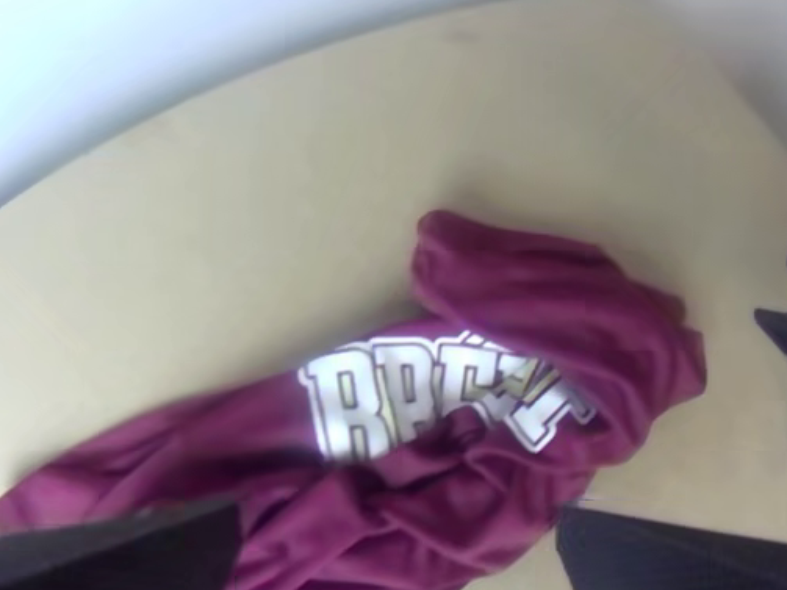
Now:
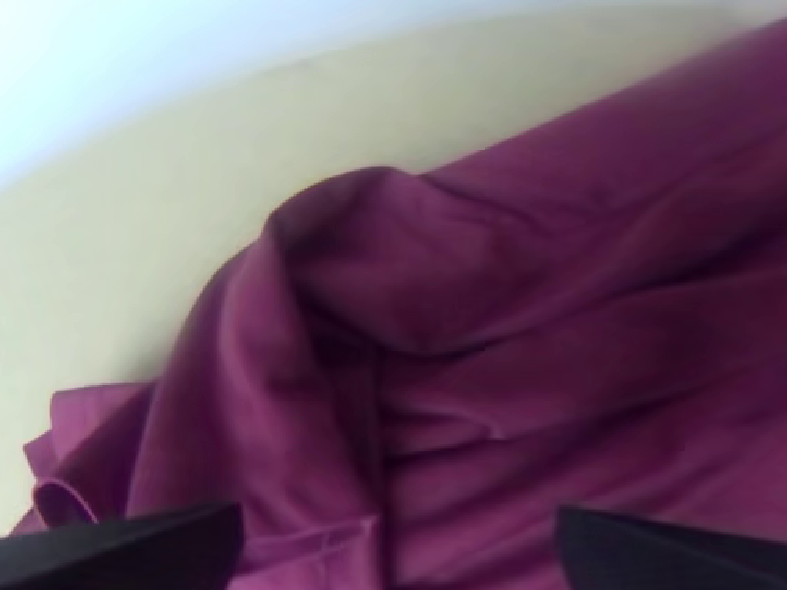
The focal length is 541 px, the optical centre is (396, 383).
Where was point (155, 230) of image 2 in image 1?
[50, 320]
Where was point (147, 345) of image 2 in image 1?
[57, 422]
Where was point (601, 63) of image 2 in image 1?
[441, 99]
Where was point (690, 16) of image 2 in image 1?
[577, 7]
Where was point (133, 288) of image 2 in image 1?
[42, 374]
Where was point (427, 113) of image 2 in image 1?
[256, 189]
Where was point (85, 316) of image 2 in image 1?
[13, 396]
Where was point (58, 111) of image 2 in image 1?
out of view
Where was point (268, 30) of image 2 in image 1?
[143, 56]
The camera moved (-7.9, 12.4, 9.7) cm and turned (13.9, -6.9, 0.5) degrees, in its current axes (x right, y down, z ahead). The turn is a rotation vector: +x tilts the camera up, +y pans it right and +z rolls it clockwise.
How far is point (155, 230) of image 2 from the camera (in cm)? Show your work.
Match in image 1: (50, 320)
Lens distortion: too large to triangulate
Estimated depth ≈ 26.6 cm
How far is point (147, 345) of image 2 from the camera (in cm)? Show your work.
Match in image 1: (57, 422)
Lens distortion: too large to triangulate
Estimated depth ≈ 22.7 cm
